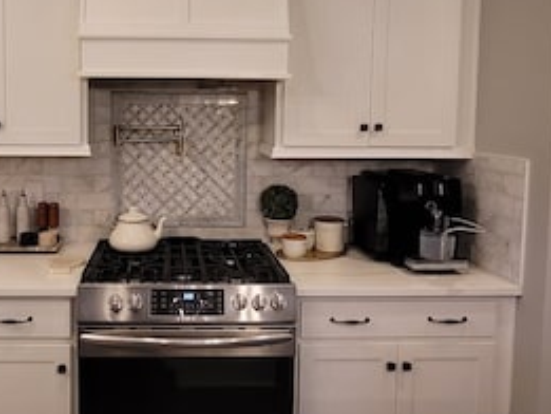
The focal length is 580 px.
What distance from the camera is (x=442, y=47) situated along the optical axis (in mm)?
2522

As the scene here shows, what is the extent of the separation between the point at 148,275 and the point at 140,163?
706 mm

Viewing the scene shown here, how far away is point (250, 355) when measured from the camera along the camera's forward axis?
212 cm

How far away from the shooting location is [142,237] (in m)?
2.39

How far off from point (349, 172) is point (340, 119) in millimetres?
424

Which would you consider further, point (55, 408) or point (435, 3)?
point (435, 3)

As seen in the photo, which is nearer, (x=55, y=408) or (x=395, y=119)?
(x=55, y=408)

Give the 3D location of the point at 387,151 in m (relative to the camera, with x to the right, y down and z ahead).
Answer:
(0.45, -0.24, 2.56)

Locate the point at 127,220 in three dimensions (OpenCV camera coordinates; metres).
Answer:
(-0.62, 0.06, 2.39)

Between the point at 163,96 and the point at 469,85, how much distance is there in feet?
4.28

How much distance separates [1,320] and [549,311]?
191 cm

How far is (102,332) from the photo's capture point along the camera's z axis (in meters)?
2.01

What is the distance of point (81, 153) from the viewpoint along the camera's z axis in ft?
7.53

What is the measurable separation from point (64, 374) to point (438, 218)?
5.11 feet

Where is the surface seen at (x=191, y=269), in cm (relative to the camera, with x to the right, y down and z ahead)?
(-34, 23, 225)

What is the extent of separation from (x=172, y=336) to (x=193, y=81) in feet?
3.88

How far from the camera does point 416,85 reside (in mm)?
2535

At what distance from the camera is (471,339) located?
2.41 metres

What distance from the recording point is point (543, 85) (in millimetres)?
2177

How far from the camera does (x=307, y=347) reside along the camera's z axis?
229cm
